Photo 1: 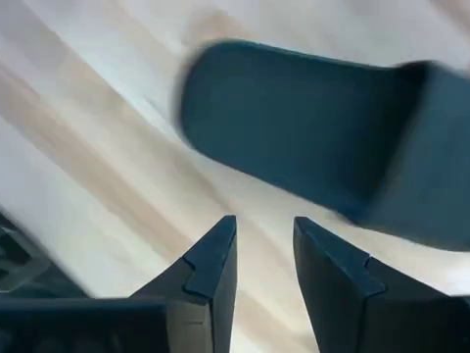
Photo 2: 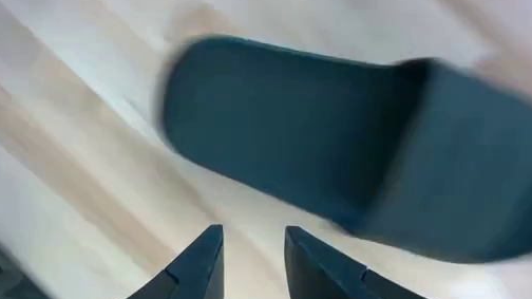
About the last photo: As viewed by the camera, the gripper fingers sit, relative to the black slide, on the left.
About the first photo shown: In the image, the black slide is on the right.
